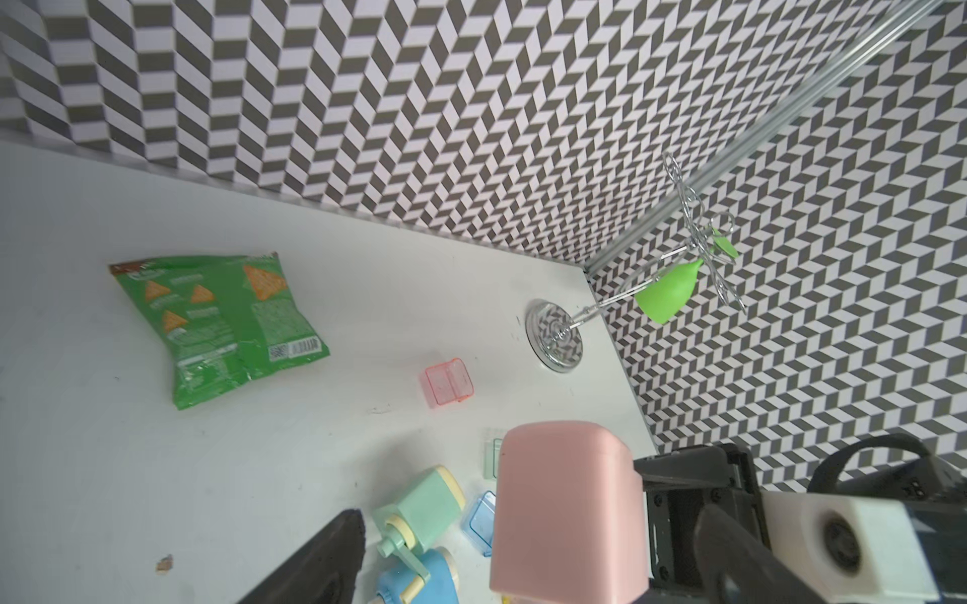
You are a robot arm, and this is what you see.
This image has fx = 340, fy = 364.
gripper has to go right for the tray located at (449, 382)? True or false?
False

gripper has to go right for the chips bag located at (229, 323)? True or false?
False

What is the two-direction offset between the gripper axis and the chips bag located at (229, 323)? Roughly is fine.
It's 11 in to the left and 3 in down.

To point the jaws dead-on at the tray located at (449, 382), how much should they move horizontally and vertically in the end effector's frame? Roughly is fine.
The in-plane displacement from the gripper axis to the tray located at (449, 382) amounts to 4 in to the left and 9 in down.

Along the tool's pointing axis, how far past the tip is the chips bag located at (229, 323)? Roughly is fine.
Roughly 10 in ahead of the tips.

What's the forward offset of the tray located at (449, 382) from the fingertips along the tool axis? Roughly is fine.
It's 14 in.

